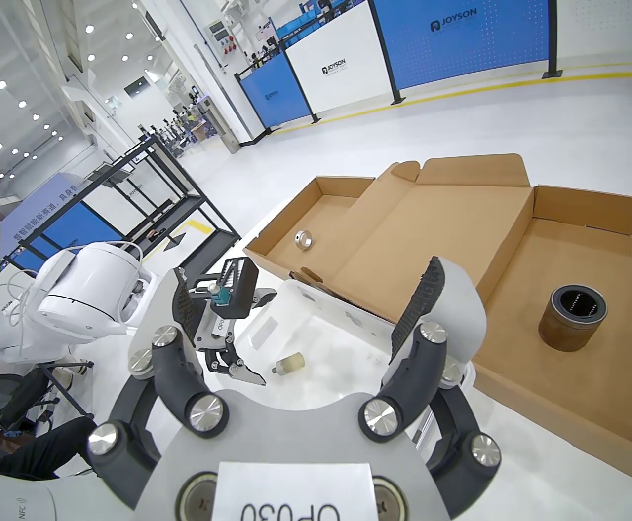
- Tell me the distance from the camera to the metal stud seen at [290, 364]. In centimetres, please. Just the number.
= 40.1
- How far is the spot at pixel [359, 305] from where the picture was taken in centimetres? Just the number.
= 38.4
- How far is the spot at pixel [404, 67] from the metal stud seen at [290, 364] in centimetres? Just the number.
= 317.6
